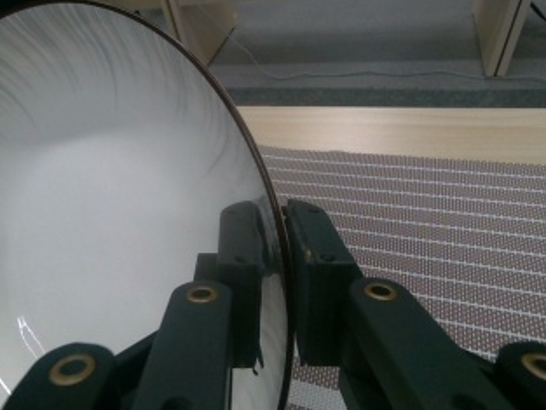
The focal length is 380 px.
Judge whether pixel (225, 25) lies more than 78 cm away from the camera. Yes.
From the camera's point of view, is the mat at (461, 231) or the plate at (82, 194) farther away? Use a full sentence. Seen from the camera, of the plate at (82, 194) and the mat at (461, 231) the further one is the mat.
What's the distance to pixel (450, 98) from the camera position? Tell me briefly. The z-distance from the camera to pixel (450, 98) is 141.3 cm.
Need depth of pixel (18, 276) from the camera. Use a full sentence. From the viewpoint of this photo, pixel (18, 276) is 17.0 cm away.
